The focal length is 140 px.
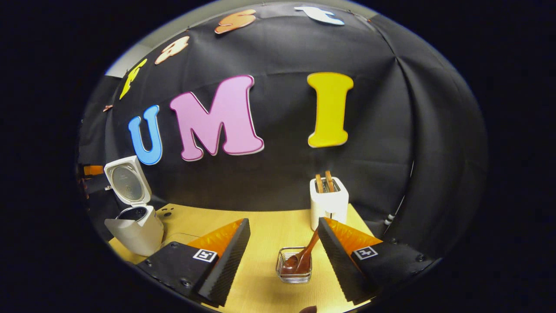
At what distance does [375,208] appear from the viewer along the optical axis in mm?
496

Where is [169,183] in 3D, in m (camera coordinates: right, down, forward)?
(-0.566, 0.132, 0.546)

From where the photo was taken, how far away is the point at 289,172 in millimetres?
524

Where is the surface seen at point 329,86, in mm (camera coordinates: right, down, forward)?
(167, -278, 381)

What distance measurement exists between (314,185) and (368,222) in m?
0.402

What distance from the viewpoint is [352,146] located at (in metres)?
0.482

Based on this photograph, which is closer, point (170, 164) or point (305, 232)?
point (305, 232)

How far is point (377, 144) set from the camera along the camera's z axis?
0.442 metres

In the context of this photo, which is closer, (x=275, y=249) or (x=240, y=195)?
(x=275, y=249)

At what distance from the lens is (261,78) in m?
0.377

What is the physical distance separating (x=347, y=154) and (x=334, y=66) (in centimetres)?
38.7

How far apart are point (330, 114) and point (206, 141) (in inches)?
17.58

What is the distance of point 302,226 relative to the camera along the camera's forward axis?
1.530 feet

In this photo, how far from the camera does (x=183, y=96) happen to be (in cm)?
38.0

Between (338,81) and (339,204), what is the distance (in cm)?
45.1

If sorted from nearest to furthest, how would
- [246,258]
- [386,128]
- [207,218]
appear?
[246,258]
[386,128]
[207,218]

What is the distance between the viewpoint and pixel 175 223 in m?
0.493

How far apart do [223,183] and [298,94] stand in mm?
480

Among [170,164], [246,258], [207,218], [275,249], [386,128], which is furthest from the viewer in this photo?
[207,218]

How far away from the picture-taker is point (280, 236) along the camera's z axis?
1.370 feet

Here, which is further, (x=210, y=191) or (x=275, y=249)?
(x=210, y=191)

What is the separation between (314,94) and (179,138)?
53.5 cm

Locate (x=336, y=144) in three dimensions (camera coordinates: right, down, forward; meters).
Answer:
(0.216, -0.068, 0.484)
